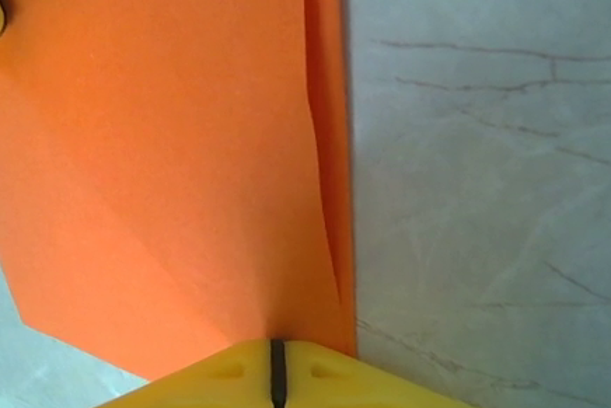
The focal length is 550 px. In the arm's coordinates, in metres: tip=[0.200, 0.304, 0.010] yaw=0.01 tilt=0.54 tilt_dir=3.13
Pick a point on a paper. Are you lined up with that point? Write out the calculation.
Paper: pixel (152, 132)
Spot straight below the gripper: (286, 361)
Error right in the picture: about -0.024 m
Error up in the picture: about 0.039 m
Picture right, in the arm's axes = (cos(yaw), sin(yaw)) = (cos(0.01), sin(0.01)) = (1.000, 0.010)
Picture up, in the arm's axes = (-sin(yaw), cos(yaw)) = (-0.010, 1.000)
Move = error right * picture right + error up * picture up = -0.024 * (1.000, 0.010) + 0.039 * (-0.010, 1.000) = (-0.024, 0.039) m
New position = tip + move = (0.200, 0.304) + (-0.024, 0.039) = (0.176, 0.343) m
Distance to move = sqrt((-0.024)^2 + 0.039^2) = 0.046 m
Lined up (within 0.02 m)? 0.046 >= 0.02, so no
